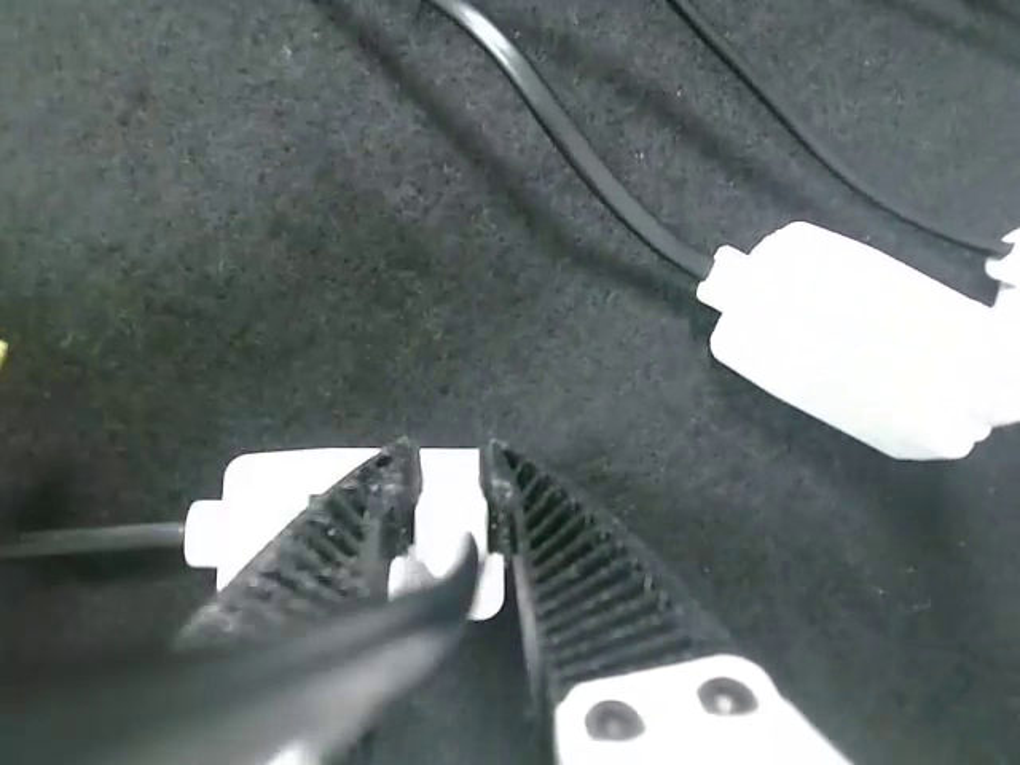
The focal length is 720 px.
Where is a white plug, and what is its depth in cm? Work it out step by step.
Location: (840, 330)
Endpoints: (827, 423), (900, 262)
Size in the image = sqrt((900 - 827)**2 + (423 - 262)**2) = 177 px
Physical size ~ 3.3 cm
Depth = focal length * physical size / size in the image = 720 * 3.3 / 177 = 13.4 cm
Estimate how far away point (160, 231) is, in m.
0.146
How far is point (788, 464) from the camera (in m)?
0.148
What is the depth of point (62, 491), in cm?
14.0
